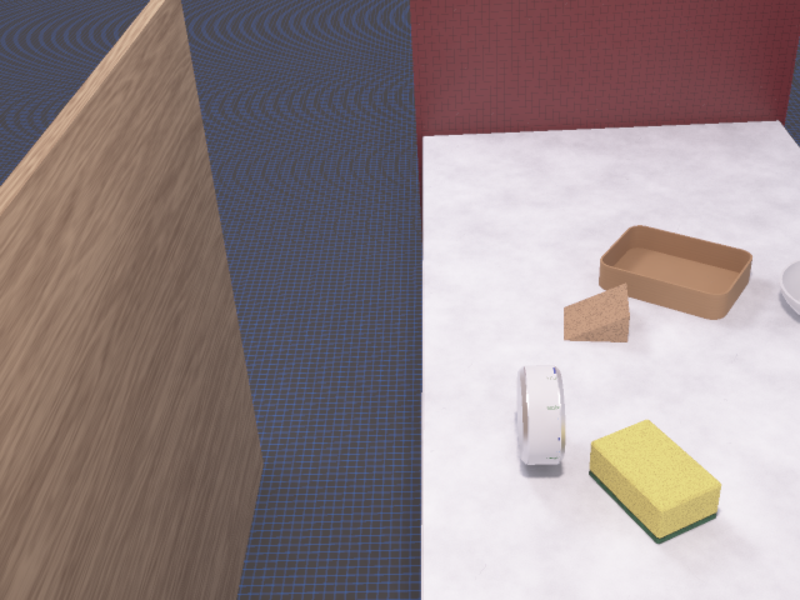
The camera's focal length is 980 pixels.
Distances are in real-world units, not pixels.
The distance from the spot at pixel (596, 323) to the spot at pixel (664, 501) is 10.9 inches.
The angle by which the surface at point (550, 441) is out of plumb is 8°.
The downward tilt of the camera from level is 33°.
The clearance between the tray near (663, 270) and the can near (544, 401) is 9.0 inches.
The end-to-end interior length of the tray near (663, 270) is 5.5 inches.
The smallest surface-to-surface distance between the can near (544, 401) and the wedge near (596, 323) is 5.2 inches.
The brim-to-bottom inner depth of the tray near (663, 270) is 1.1 inches.
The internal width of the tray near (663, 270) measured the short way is 3.9 inches.
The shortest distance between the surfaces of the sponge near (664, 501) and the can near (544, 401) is 0.9 inches.
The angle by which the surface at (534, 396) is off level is 30°.
